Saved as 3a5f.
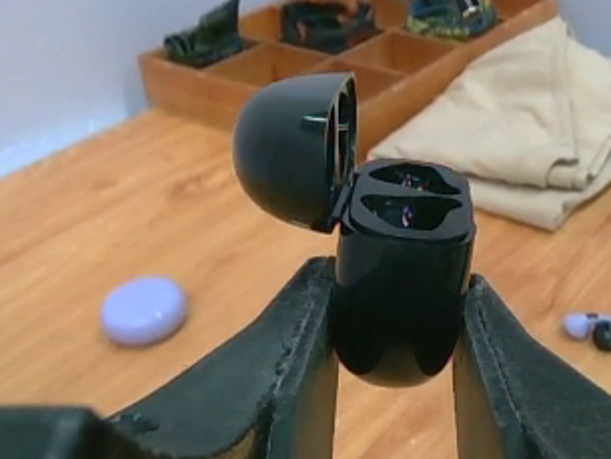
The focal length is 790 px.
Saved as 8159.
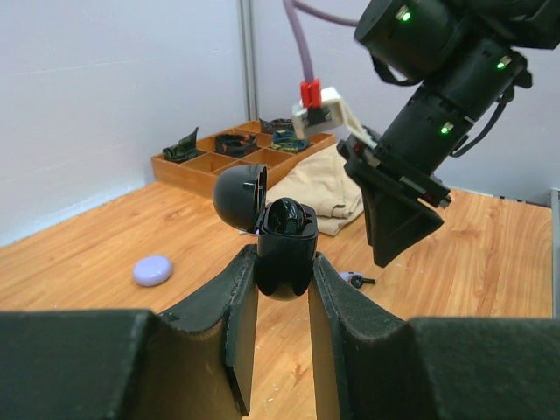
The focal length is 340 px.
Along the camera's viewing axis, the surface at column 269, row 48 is 87 cm out.
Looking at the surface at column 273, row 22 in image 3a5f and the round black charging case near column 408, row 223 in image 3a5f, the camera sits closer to the round black charging case near column 408, row 223 in image 3a5f.
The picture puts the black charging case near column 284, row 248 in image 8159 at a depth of 11 cm.
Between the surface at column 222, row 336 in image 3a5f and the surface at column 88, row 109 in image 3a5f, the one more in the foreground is the surface at column 222, row 336 in image 3a5f.
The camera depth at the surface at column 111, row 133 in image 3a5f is 73 cm.
